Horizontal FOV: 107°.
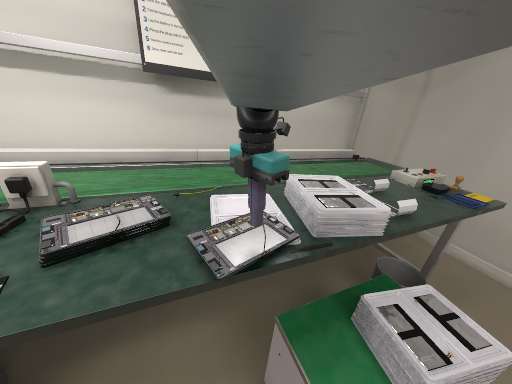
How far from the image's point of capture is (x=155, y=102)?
3.405 feet

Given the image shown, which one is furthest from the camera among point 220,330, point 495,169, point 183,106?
point 495,169

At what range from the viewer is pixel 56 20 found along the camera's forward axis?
79.5cm

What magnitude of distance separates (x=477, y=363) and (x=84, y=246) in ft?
3.081

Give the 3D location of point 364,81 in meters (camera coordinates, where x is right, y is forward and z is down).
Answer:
(0.042, 0.074, -0.043)

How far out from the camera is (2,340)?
0.848 ft

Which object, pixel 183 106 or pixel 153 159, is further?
pixel 183 106

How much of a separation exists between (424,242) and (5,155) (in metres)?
2.960

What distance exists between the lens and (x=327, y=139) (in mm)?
1594

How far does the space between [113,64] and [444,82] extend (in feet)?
8.097

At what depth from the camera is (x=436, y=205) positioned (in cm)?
79.7

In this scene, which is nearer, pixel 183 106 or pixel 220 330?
pixel 220 330

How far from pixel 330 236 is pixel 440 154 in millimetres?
1950

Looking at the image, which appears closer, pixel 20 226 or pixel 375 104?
pixel 20 226

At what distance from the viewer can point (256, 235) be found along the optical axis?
47.9cm

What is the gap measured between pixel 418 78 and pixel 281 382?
2.417m

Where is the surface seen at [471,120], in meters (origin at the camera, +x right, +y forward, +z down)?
(1.732, 1.529, -0.575)

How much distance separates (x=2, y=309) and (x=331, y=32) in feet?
1.675

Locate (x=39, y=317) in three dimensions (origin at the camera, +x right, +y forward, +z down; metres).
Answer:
(-0.318, 0.279, 0.184)

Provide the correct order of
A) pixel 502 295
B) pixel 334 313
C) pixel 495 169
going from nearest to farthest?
pixel 334 313, pixel 502 295, pixel 495 169

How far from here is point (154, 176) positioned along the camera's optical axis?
82.1cm

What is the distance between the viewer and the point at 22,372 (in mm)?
771

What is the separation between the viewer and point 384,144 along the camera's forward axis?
6.216 ft
